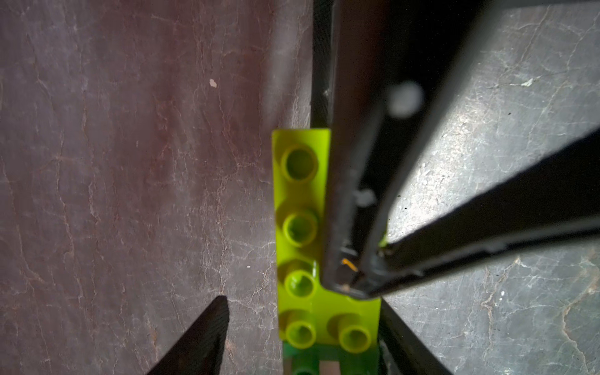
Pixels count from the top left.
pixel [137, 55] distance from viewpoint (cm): 18.8
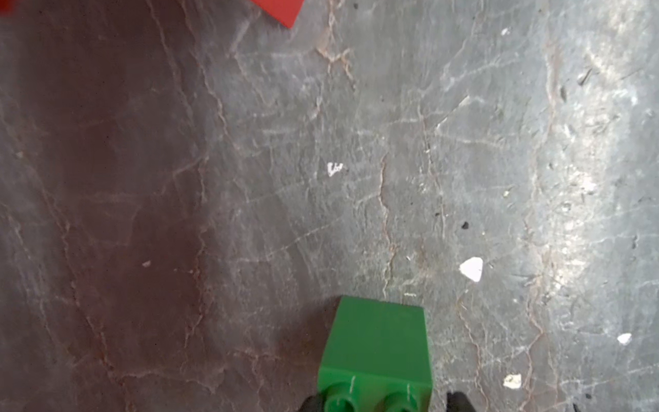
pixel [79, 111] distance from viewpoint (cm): 13.3
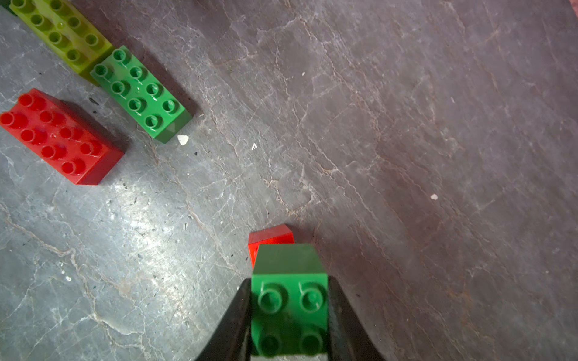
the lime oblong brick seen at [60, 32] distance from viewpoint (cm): 14.0
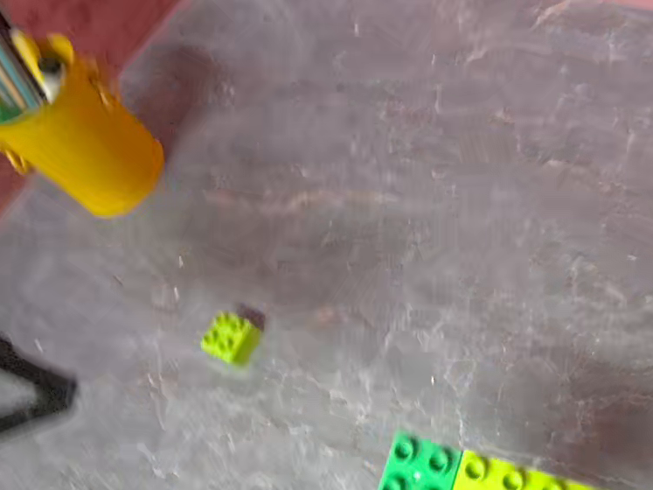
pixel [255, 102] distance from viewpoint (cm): 62.3
